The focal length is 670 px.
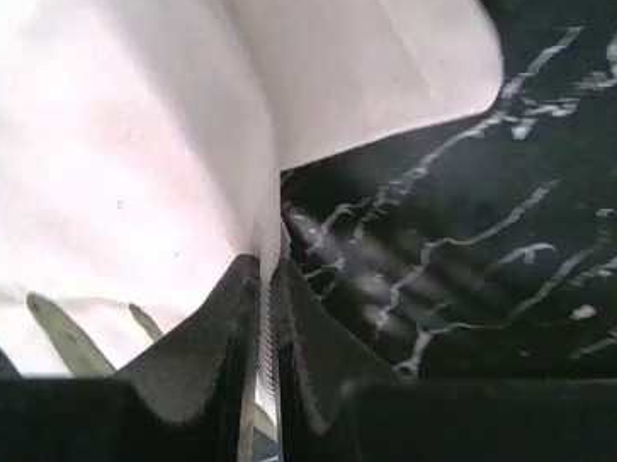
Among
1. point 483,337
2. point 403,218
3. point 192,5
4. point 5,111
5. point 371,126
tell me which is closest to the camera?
point 192,5

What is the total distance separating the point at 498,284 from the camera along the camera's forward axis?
230mm

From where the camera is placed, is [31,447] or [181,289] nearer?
[31,447]

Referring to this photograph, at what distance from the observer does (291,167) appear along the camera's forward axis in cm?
18.6

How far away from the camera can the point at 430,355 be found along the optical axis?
248 mm

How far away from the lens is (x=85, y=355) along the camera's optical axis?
0.678 feet

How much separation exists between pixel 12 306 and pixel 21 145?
58mm

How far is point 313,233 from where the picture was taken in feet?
0.684

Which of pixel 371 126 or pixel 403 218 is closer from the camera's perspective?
pixel 371 126

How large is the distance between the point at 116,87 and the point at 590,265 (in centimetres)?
16.5

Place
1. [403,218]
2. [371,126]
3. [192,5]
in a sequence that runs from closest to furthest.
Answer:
[192,5]
[371,126]
[403,218]

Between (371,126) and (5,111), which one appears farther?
(371,126)

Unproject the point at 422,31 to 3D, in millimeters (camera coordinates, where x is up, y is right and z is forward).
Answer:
(50, 28, 165)

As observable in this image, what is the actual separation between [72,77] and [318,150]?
6.8 centimetres

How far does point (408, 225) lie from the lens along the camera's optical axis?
8.27 inches

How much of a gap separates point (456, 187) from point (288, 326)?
115 mm

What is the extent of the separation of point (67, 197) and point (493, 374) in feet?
0.557

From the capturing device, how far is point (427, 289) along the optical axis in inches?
8.97

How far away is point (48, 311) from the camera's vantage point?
0.198 meters

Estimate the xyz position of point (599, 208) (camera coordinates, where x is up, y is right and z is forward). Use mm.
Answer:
(7, 91, 213)

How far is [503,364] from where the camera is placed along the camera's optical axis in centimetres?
25.5

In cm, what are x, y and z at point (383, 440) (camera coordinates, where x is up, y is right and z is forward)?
(-1.0, 0.4, 3.3)

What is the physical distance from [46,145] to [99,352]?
71mm
